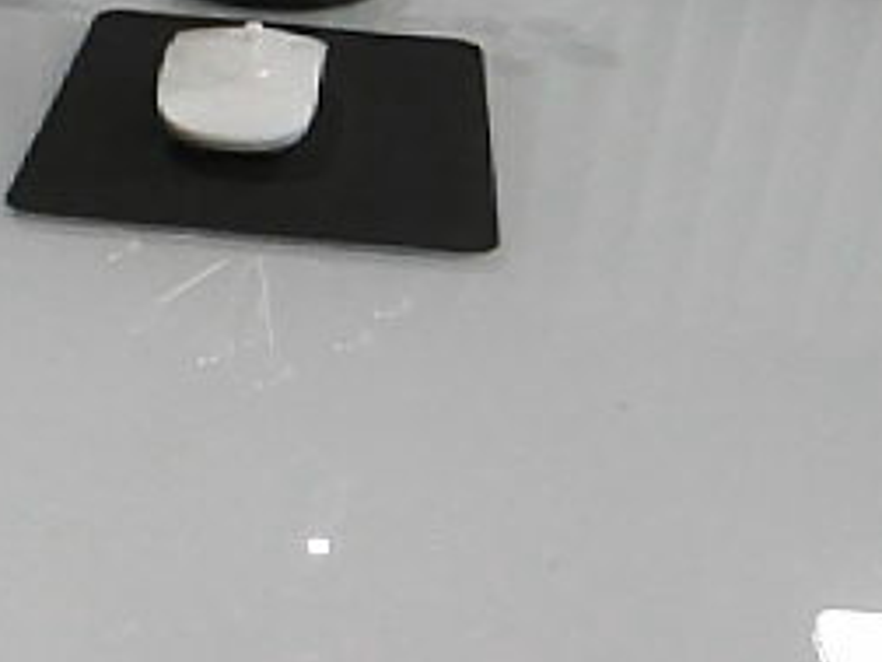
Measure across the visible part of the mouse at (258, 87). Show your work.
Real span: about 5.7 cm
Edge pixels: (159, 87), (320, 87)
Apparent span = 320 - 159 = 161 px
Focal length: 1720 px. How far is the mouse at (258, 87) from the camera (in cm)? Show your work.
Depth = focal length * real span / apparent span = 1720 * 5.7 / 161 = 60.9 cm
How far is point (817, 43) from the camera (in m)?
0.759
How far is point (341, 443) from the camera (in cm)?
45.7
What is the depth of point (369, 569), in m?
0.409
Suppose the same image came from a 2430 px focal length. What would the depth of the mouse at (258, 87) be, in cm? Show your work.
Depth = focal length * real span / apparent span = 2430 * 5.7 / 161 = 86.0 cm
